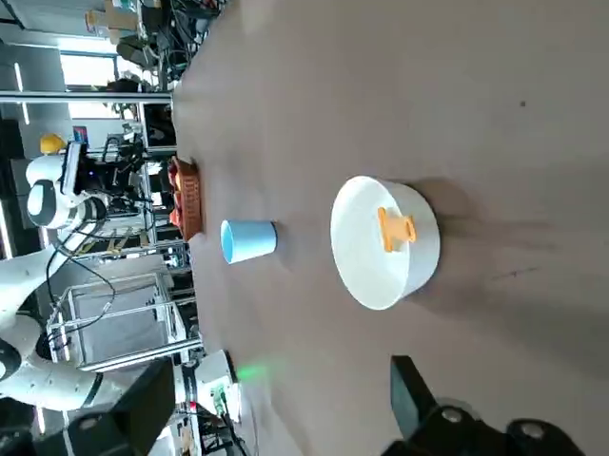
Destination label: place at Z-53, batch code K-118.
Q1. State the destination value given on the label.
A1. Z-53

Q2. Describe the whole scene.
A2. The image is turned on its side and shows a brownish-grey tabletop with a white round container holding an orange object, a light blue cup and a reddish-brown basket. A white robot arm, metal framing and cables are visible beyond the table. Dark gripper parts show along the bottom edge.

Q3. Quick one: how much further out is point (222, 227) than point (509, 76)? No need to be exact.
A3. 43 cm.

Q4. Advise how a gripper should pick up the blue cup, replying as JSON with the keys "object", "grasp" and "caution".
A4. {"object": "blue cup", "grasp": "close the jaws gently on opposite sides of the cup", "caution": "use light force so the cup is not squashed or tipped over"}

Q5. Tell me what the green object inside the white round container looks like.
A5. The object inside the white container is orange, not green, and it has a chunky shape with a wider end.

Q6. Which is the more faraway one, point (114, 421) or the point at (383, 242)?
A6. The point at (383, 242).

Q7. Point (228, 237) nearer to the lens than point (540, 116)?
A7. No.

